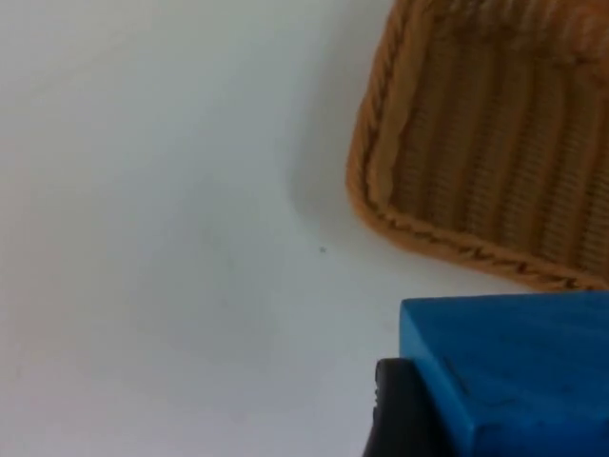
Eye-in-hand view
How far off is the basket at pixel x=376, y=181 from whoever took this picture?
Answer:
I'd estimate 30.3 cm.
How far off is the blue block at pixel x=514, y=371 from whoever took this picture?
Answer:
I'd estimate 9.5 cm.
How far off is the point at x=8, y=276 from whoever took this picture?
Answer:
I'd estimate 33.9 cm.
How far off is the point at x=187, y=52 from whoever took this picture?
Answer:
I'd estimate 38.1 cm.
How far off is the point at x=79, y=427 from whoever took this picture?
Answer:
I'd estimate 32.1 cm.
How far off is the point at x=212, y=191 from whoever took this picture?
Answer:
I'd estimate 36.0 cm.
